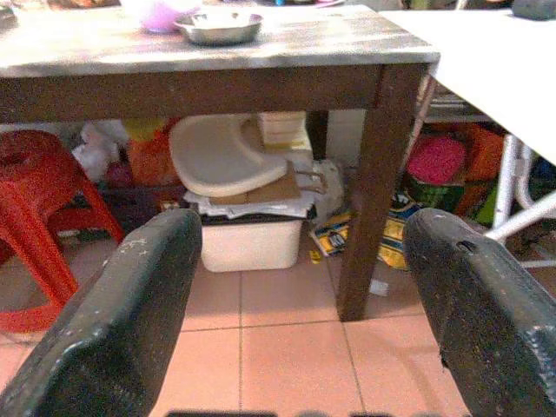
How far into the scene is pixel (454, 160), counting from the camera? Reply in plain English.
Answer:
962 millimetres or so.
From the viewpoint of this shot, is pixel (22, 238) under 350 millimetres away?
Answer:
no
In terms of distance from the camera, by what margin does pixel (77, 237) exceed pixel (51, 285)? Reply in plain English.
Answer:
335 millimetres farther.
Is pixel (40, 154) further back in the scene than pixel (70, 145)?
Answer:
no
